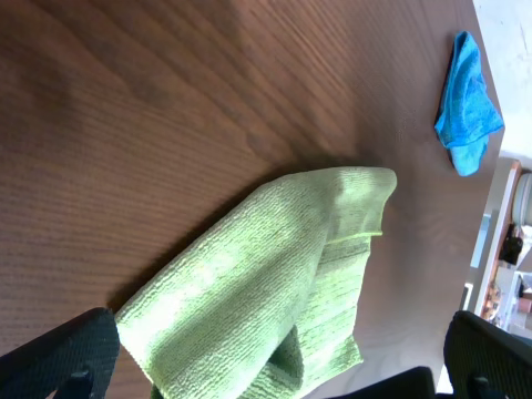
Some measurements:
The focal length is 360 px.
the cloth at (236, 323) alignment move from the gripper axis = Left 2.2 cm, then down 7.4 cm.
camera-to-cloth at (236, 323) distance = 19.6 cm.
